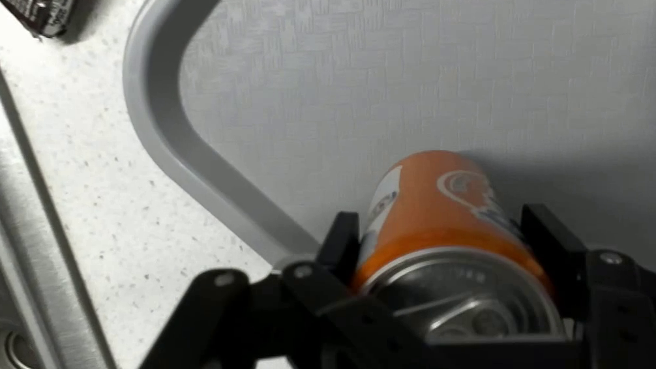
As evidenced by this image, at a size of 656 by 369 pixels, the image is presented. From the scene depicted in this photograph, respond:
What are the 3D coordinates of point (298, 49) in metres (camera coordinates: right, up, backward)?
(-0.014, 0.063, -0.224)

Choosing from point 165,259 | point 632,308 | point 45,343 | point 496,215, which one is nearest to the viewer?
point 632,308

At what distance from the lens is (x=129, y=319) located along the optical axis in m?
0.28

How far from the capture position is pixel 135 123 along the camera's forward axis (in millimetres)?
229

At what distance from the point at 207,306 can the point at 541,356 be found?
2.73 inches

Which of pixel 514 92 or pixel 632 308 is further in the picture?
pixel 514 92

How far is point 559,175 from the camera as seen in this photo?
0.22m

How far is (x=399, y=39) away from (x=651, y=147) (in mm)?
126

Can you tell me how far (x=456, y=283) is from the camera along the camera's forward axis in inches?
4.92

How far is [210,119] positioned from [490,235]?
15.8cm

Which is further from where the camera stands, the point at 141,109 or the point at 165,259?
the point at 165,259

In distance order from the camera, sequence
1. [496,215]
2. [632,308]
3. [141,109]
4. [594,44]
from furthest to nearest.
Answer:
[141,109] > [594,44] > [496,215] > [632,308]

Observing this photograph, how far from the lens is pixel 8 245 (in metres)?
0.28

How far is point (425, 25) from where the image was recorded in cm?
21.4

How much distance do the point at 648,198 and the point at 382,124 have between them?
13.0cm

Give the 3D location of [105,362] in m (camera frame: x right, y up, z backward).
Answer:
(-0.129, -0.103, -0.284)

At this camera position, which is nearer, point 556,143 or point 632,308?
point 632,308

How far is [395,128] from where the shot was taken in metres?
0.23

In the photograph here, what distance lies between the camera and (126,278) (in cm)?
27.0

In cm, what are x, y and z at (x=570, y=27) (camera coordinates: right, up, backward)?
(10.7, 7.0, -20.5)

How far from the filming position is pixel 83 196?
10.31 inches

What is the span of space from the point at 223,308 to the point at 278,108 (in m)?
0.14

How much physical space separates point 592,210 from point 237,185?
0.17 meters
